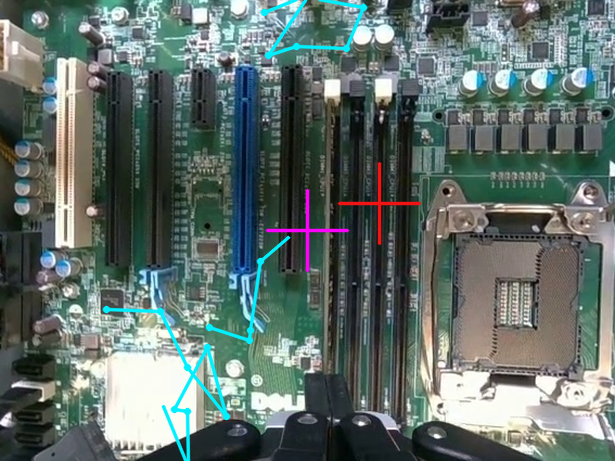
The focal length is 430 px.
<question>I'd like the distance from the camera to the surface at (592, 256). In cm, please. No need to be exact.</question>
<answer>18</answer>
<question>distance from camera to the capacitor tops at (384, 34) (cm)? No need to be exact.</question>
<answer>18</answer>
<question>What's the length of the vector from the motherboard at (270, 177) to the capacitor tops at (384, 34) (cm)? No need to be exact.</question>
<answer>8</answer>
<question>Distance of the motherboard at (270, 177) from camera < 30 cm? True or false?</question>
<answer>true</answer>
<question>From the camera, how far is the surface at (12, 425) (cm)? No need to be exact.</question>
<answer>20</answer>
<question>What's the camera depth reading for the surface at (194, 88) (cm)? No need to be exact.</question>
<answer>19</answer>
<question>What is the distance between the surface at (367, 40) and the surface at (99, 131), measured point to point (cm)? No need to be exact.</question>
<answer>13</answer>
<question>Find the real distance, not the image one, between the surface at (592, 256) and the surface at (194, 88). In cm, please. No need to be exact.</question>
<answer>18</answer>
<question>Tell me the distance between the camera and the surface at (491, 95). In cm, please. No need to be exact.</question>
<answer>18</answer>
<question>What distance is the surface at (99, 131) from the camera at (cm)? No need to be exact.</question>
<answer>20</answer>
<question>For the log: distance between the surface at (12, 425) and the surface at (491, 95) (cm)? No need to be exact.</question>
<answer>27</answer>
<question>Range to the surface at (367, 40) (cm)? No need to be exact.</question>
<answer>18</answer>
